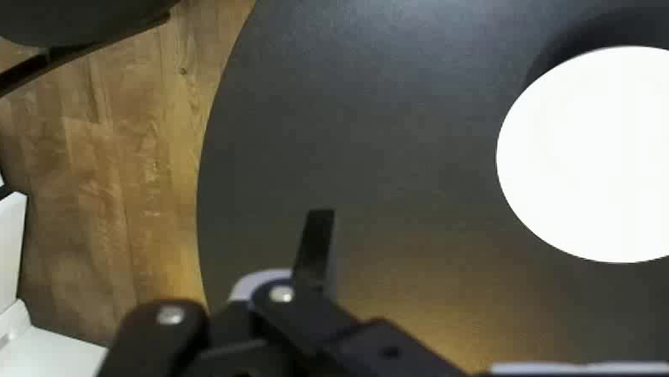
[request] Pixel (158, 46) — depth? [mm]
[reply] 1567 mm
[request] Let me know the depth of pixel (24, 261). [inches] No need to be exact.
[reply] 85 in
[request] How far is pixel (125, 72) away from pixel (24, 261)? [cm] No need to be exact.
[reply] 89 cm
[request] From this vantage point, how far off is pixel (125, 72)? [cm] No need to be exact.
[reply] 164 cm
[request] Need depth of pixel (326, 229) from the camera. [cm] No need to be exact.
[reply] 15 cm
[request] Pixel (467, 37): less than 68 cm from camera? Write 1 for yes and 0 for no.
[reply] 1
